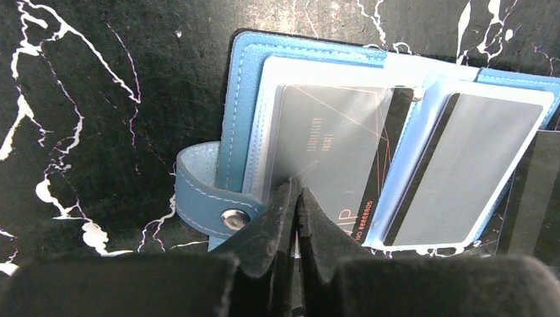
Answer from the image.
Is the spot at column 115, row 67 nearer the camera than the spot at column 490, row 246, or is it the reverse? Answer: spot at column 115, row 67
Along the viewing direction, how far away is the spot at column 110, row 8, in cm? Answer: 10.6
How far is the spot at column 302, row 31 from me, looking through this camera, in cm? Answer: 12.5
